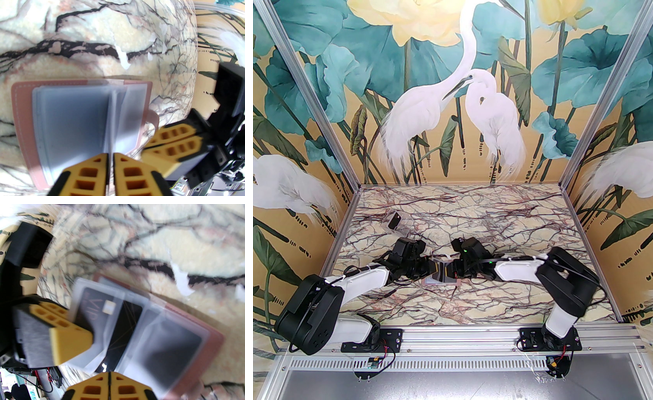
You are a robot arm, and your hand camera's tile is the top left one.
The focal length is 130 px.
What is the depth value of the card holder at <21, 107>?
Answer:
0.065 m from the camera.
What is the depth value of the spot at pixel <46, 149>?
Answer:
0.079 m from the camera.
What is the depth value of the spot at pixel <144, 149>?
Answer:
0.110 m from the camera.
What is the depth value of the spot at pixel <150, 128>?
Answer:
0.220 m from the camera.
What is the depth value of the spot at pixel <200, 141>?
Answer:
0.097 m from the camera.
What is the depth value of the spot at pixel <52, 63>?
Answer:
0.079 m from the camera.
